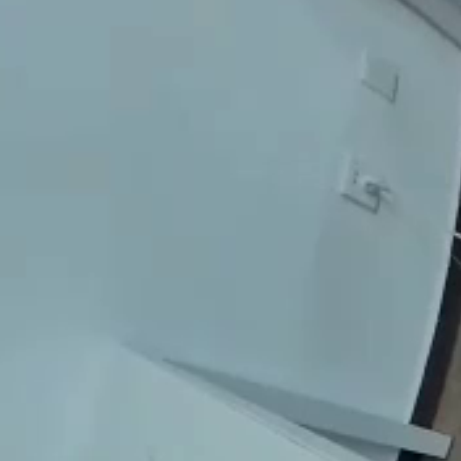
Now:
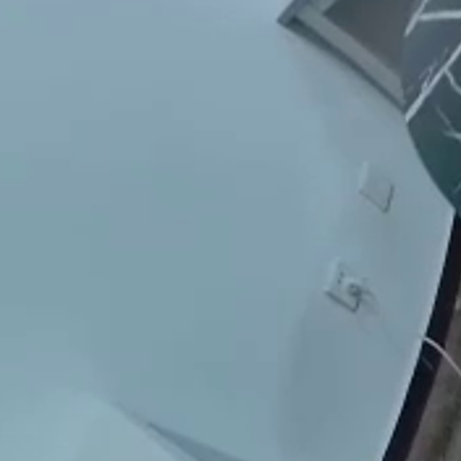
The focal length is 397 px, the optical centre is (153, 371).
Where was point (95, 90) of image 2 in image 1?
[52, 13]
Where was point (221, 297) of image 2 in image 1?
[227, 213]
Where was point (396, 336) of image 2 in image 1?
[424, 234]
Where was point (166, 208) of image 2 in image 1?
[151, 124]
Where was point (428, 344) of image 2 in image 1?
[459, 240]
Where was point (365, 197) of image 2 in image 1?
[369, 88]
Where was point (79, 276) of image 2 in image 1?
[68, 213]
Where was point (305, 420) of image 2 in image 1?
[336, 337]
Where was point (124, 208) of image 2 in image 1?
[105, 132]
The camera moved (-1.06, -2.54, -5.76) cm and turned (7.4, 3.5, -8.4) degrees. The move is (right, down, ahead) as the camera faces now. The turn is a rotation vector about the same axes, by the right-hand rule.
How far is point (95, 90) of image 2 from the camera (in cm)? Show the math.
Same point in image 1: (52, 13)
Lens distortion: too large to triangulate
Estimated depth ≈ 65.0 cm
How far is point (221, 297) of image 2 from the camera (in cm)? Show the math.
Same point in image 1: (227, 213)
Lens distortion: too large to triangulate
Estimated depth ≈ 74.0 cm
